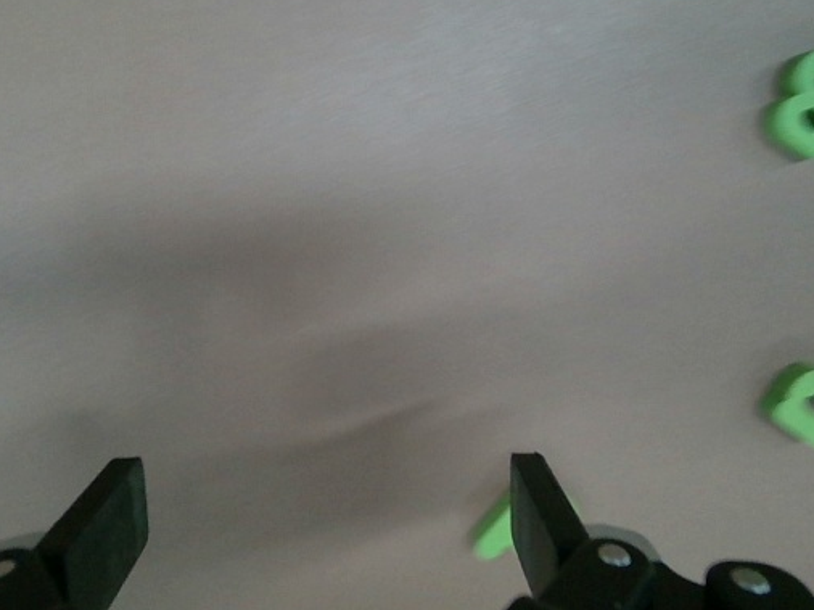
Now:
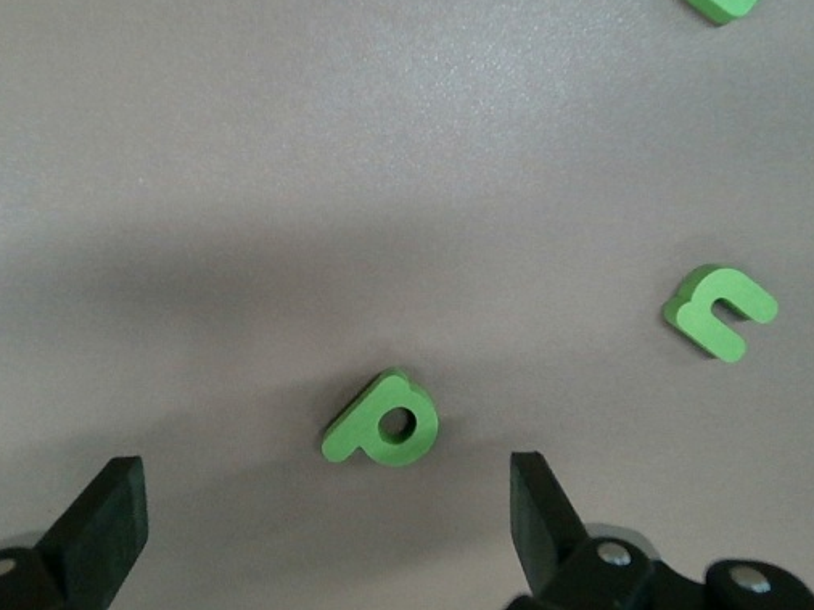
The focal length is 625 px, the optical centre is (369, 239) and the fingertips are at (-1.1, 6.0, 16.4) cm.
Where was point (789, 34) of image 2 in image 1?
out of view
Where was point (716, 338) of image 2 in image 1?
[807, 428]
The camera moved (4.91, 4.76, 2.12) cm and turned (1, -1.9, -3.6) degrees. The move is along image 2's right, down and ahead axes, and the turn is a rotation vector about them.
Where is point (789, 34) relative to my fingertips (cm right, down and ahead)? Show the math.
Same point in image 1: out of view, so can't triangulate
Estimated depth ≈ 17.5 cm
Right of the camera ≈ 11.9 cm
Down from the camera ≈ -5.8 cm
Offset = (right, down, depth) − fingertips = (11.9, -5.8, 17.5) − (-1.1, 6.0, 16.4) = (13.0, -11.8, 1.1) cm
Would the fingertips close on that exact spot? no
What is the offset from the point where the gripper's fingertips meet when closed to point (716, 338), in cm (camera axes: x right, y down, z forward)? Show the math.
Same point in image 1: (807, 428)
Lens distortion: small
Corrected for the turn = (807, 428) rotated by (-1, 1.9, 3.6) degrees = (828, 473)
Parallax in y = 473 − 338 = 135 px
Pixels from centre = 473 − 239 = 234 px
Depth = (focal length × move down − pixels from centre × move ahead) / parallax = (625 × 4.76 − 234 × 2.12) / 135 = (2975 − 496.08) / 135 = 2478.92 / 135 = 18.4 cm
Right of the camera = (x − centre x) × depth / focal length = (716 − 369) × 18.4 / 625 = 10.2 cm
Down from the camera = (y − centre y) × depth / focal length = (338 − 239) × 18.4 / 625 = 2.9 cm
Offset = (right, down, depth) − fingertips = (10.2, 2.9, 18.4) − (-1.1, 6.0, 16.4) = (11.3, -3.1, 2.0) cm
Would the fingertips close on that exact spot? no
